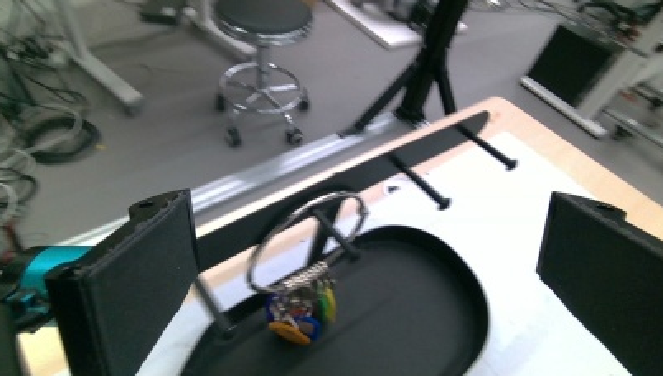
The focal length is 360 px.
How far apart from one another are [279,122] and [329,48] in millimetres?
724

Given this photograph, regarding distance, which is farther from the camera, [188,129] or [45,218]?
[188,129]

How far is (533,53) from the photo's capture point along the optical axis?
94.42 inches

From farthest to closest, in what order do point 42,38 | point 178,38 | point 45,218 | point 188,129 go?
point 178,38, point 42,38, point 188,129, point 45,218

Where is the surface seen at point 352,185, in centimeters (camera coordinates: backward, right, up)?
(-19.8, 1.1, 0.1)

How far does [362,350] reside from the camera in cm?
32.0

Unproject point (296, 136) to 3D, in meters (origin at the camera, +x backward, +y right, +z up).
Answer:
(-1.383, -0.137, 0.202)

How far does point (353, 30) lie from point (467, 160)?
6.147 feet

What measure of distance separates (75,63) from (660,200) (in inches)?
103.36

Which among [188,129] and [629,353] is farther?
[188,129]

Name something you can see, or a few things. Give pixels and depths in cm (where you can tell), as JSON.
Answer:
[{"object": "matte black oval tray", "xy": [427, 317], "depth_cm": 35.0}, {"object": "rack peg", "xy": [337, 235]}, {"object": "key ring", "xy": [307, 235]}]

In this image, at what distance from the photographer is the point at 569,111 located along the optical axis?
6.208 ft

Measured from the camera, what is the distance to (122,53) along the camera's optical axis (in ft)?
5.314

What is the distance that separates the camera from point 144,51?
5.427ft

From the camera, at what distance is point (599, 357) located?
36.2 cm

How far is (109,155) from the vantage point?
48.24 inches

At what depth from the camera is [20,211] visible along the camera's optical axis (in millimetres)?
1035

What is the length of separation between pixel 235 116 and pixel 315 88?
0.483 meters
